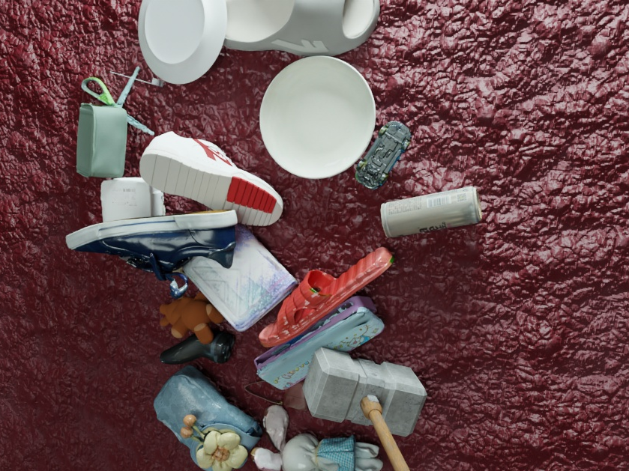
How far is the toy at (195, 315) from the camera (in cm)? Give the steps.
Opposite edges: (160, 319), (224, 319)
Real size parallel to the image plane: about 10.9 cm
Size in the image = 224 - 160 = 64 px
Focal length: about 690 px
Distance = focal length * real size / size in the image = 690 * 10.9 / 64 = 117.5 cm
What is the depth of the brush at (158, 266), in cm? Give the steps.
Opposite edges: (121, 257), (185, 262)
Real size parallel to the image plane: about 11.5 cm
Size in the image = sqrt((185 - 121)^2 + (262 - 257)^2) = 64 px
Distance = focal length * real size / size in the image = 690 * 11.5 / 64 = 124.0 cm
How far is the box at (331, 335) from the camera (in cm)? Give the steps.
Opposite edges: (260, 378), (375, 307)
Real size parallel to the image plane: about 21.3 cm
Size in the image = sqrt((375 - 260)^2 + (378 - 307)^2) = 135 px
Distance = focal length * real size / size in the image = 690 * 21.3 / 135 = 108.9 cm
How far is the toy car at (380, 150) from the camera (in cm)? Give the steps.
Opposite edges: (403, 123), (362, 185)
Real size parallel to the image plane: about 11.0 cm
Size in the image = sqrt((403 - 362)^2 + (185 - 123)^2) = 74 px
Distance = focal length * real size / size in the image = 690 * 11.0 / 74 = 102.6 cm
